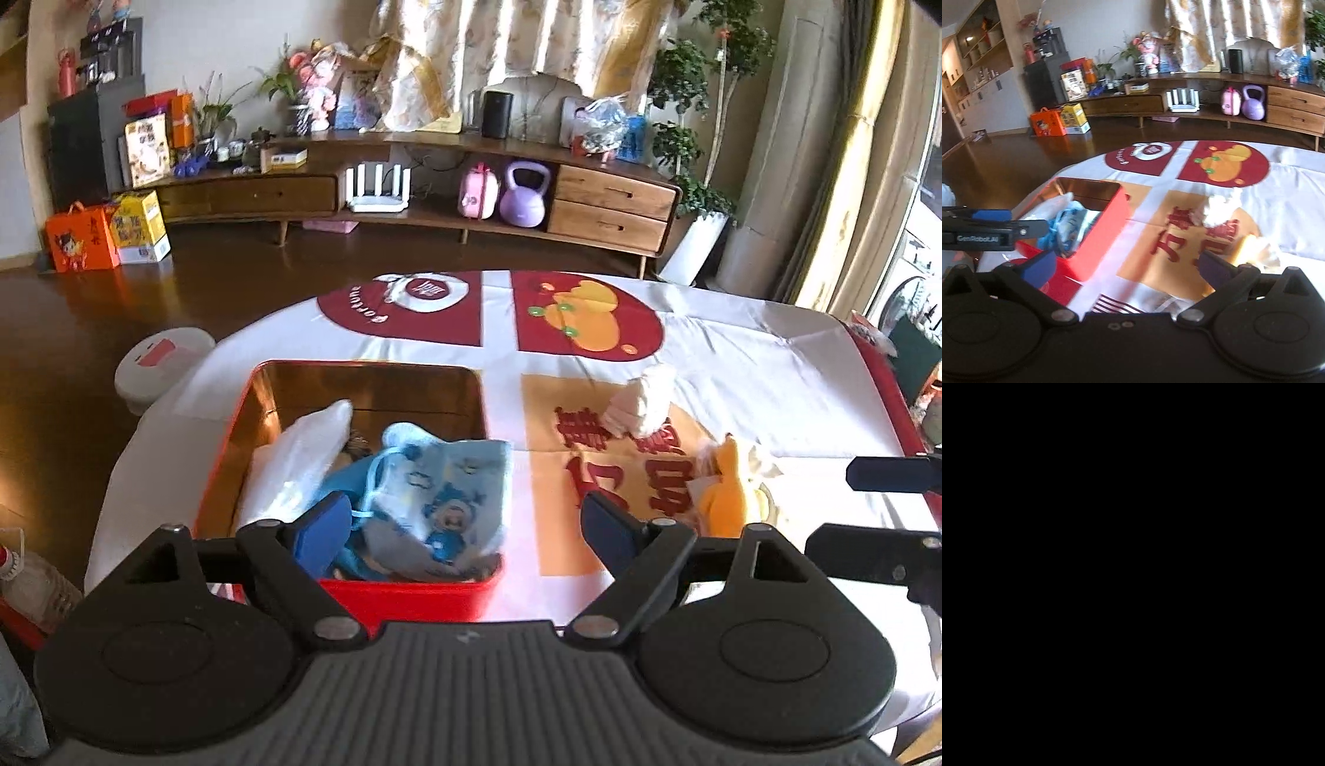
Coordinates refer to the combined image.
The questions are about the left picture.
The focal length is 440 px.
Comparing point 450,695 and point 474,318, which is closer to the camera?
point 450,695

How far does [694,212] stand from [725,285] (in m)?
0.452

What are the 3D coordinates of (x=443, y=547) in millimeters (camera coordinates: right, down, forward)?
(-13, 90, 246)

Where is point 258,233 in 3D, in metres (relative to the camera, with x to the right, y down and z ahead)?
(-0.982, -0.756, 1.826)

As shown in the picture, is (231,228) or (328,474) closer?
(328,474)

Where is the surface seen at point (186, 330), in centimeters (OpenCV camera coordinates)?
(-72.0, -16.3, 96.3)

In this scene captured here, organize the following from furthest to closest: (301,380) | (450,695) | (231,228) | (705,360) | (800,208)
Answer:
(231,228) → (800,208) → (705,360) → (301,380) → (450,695)

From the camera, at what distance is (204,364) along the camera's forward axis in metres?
0.421

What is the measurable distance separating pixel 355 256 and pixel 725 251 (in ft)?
5.656

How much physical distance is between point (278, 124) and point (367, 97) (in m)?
0.435

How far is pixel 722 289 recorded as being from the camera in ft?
6.104

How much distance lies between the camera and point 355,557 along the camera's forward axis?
0.858 ft

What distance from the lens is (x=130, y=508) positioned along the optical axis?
0.922ft

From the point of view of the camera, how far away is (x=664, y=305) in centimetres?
62.8

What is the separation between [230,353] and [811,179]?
7.054 feet

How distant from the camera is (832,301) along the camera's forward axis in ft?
4.779

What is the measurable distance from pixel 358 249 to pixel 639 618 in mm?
1897

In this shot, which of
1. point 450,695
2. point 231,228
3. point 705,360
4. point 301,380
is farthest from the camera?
point 231,228

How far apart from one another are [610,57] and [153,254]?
7.166 ft

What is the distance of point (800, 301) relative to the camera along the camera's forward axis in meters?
1.503

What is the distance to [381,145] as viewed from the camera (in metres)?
1.603

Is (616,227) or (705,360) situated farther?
(616,227)

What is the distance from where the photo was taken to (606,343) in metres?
0.527
